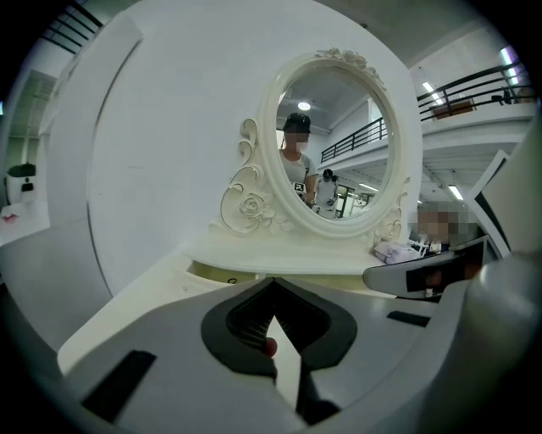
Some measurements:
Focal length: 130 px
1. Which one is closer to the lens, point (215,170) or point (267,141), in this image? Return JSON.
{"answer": "point (267,141)"}
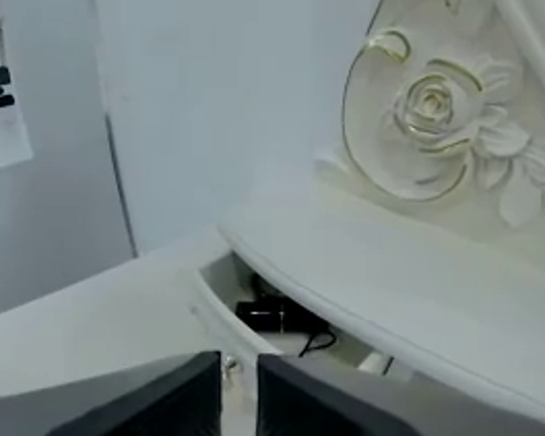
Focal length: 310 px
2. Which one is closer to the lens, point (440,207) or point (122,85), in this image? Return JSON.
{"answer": "point (440,207)"}
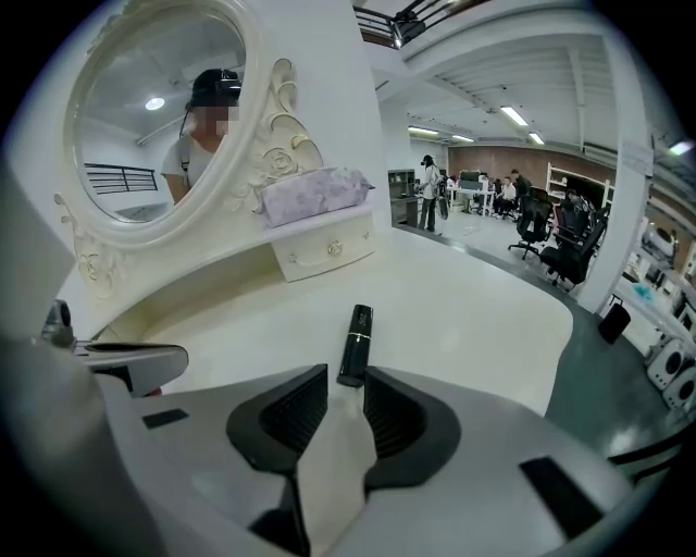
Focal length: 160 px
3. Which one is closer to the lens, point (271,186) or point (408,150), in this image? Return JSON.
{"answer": "point (271,186)"}
